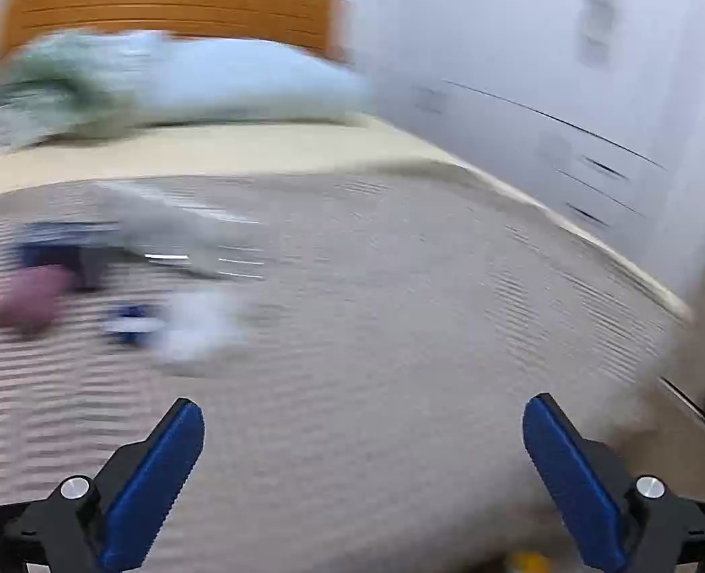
The spot at (441, 553): more than 17 cm from the lens or not?
A: Yes
B: No
A
What's the distance from my viewpoint to the spot at (259, 415)?
A: 32.9 cm
B: 51.8 cm
C: 20.9 cm
A
depth check: the spot at (44, 356) beyond the spot at (172, 85)?
A: Yes
B: No
B
Looking at this photo, is the spot at (615, 30) farther from the camera than the spot at (370, 233)?
A: Yes
B: No
A
The spot at (315, 196) is how far from the camera?
A: 36.4 cm
B: 80.0 cm
C: 16.6 cm
D: 175.7 cm
B
